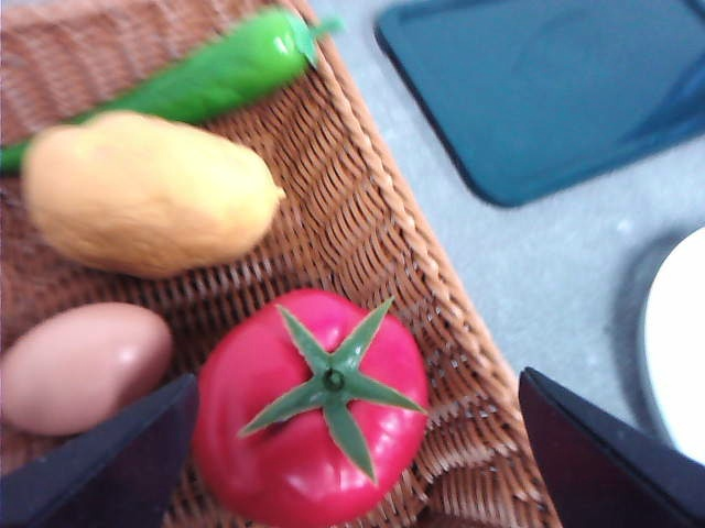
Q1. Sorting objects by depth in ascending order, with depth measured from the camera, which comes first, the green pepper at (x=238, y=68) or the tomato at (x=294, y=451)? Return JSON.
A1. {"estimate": "the tomato"}

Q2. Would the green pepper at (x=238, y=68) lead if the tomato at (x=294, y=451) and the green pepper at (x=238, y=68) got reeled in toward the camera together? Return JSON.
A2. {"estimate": "no"}

